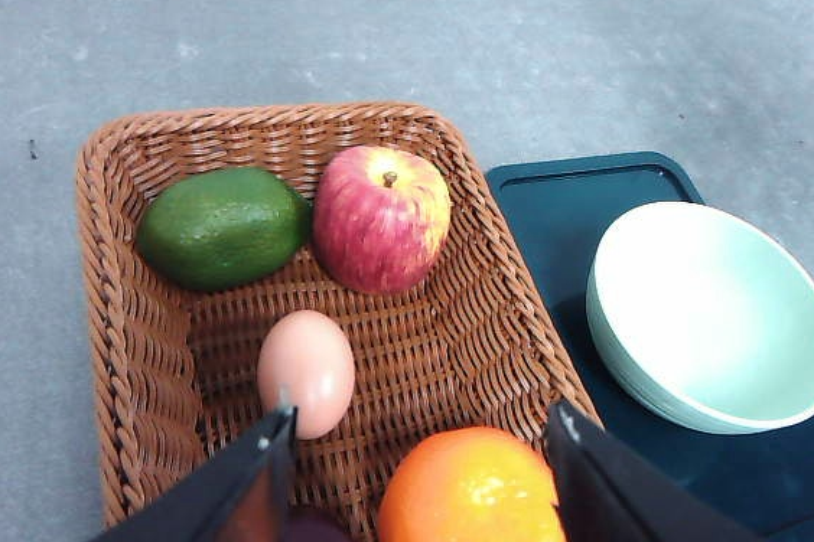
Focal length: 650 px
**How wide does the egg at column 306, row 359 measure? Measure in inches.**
1.7

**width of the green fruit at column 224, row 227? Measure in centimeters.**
5.6

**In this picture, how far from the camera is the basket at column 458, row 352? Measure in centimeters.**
35.0

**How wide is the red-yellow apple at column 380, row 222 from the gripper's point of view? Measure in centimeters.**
6.7

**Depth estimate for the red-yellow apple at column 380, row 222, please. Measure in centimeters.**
31.1

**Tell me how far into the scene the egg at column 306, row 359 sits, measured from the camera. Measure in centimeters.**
29.0

